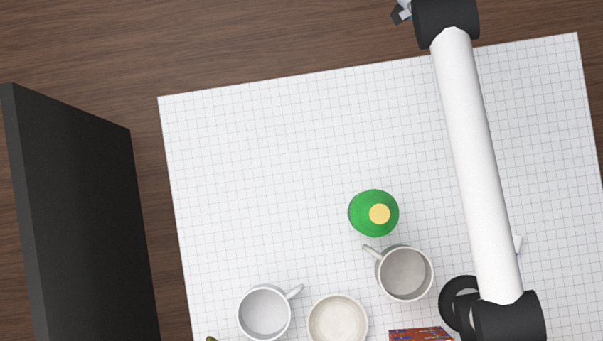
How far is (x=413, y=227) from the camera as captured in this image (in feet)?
6.001

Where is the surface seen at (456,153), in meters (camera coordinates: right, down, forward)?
(0.213, -0.024, 1.450)

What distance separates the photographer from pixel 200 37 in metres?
2.453

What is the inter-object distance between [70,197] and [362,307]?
52.7 cm

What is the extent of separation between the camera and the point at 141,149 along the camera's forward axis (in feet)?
8.026

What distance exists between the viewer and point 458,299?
1.609m

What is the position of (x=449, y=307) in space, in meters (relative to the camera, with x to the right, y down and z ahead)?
(0.251, 0.233, 1.789)

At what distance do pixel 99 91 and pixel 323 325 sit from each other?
0.927 metres

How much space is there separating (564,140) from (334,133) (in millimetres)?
400

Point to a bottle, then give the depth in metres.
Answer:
(373, 212), 1.530 metres

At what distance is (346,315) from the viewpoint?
182.2 cm

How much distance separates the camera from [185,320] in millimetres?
2432

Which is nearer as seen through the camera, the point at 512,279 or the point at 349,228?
the point at 512,279

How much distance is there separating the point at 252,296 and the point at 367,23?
0.874m

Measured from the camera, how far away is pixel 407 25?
244.7cm

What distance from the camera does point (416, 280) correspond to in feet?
5.978

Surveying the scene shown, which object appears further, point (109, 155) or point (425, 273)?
point (109, 155)

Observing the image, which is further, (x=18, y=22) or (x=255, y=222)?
(x=18, y=22)
